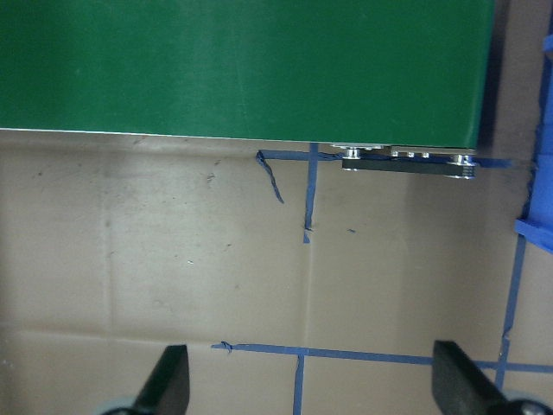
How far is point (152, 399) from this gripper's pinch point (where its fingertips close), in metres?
0.07

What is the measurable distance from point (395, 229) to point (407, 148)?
0.12 metres

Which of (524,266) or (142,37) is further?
(524,266)

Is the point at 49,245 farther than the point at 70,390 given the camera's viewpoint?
No

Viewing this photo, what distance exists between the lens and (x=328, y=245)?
1.543ft

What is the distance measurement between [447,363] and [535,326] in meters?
0.42

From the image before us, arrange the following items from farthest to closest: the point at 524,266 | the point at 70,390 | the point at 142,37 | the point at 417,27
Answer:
1. the point at 70,390
2. the point at 524,266
3. the point at 142,37
4. the point at 417,27

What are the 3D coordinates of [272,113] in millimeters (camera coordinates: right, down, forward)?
(-5, -89, 382)

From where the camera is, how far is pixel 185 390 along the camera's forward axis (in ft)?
0.46

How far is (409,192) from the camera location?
451 millimetres

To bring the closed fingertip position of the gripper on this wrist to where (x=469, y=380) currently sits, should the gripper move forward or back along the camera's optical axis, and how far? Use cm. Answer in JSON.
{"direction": "back", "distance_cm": 4.3}

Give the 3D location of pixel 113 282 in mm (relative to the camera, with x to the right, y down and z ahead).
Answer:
(-206, 94, 504)

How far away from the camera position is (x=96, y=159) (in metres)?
0.48

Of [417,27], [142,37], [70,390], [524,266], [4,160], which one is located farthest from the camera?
[70,390]

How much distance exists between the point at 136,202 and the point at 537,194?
0.45 m

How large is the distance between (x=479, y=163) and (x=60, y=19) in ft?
1.48

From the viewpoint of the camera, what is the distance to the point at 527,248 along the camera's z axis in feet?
1.48

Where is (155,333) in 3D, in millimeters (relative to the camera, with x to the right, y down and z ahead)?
(-155, 160, 511)

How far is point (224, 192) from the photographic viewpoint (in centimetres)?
47.1

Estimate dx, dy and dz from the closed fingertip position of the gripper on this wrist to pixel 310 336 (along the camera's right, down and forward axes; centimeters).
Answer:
(2.8, 10.0, 33.2)

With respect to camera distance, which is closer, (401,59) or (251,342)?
(401,59)

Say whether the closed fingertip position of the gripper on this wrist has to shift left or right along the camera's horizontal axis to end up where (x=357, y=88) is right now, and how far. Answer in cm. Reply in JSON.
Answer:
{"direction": "right", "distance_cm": 6.1}

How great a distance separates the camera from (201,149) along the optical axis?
18.29 inches

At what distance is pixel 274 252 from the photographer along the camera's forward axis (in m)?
0.48

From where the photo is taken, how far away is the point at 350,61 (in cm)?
36.8

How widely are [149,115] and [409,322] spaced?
1.216 ft

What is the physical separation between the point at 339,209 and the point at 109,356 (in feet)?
1.16
